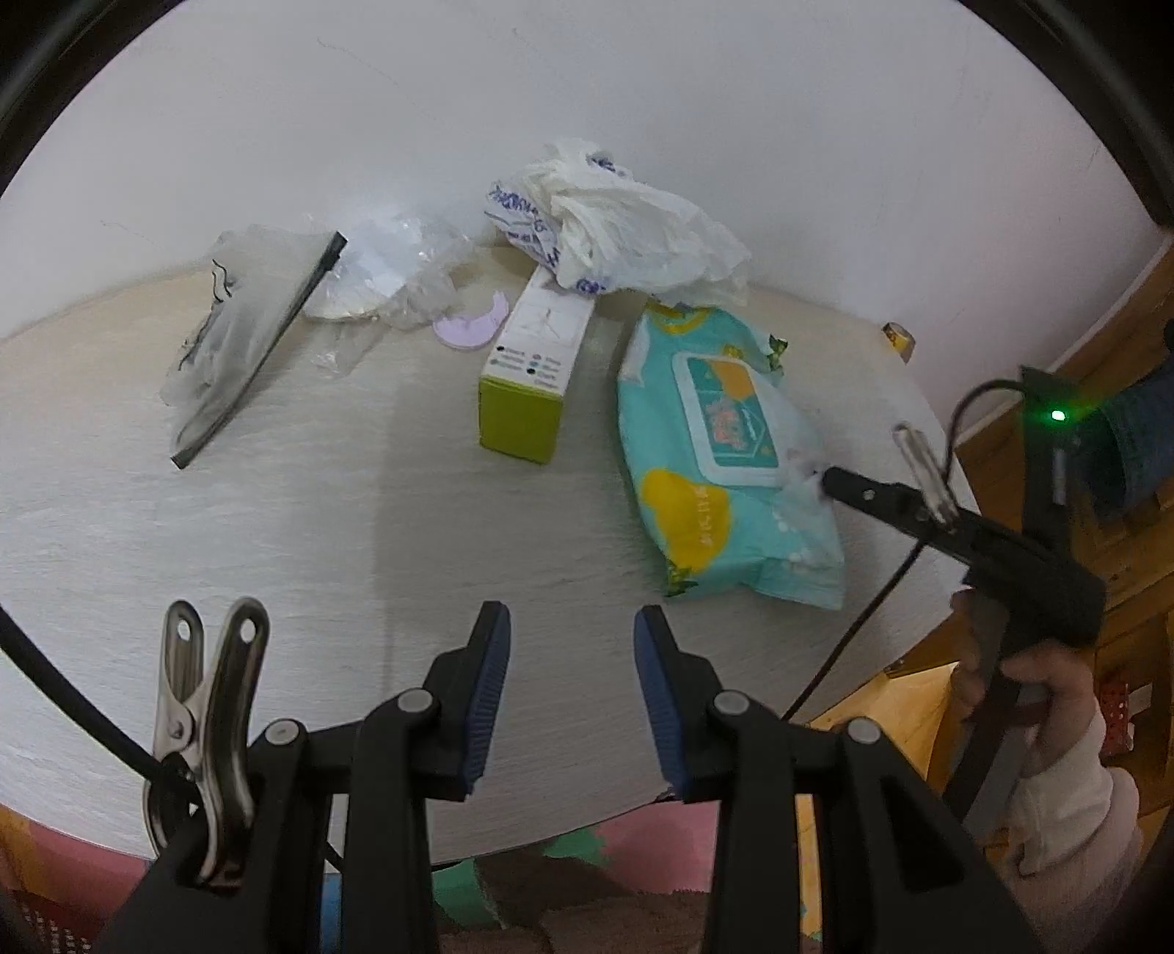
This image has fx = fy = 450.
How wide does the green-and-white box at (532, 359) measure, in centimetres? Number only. 4
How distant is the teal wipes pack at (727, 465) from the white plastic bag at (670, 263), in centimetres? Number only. 12
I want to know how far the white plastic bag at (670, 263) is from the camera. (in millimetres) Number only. 233
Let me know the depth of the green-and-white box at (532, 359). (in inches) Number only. 8
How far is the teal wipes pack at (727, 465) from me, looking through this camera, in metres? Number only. 0.22
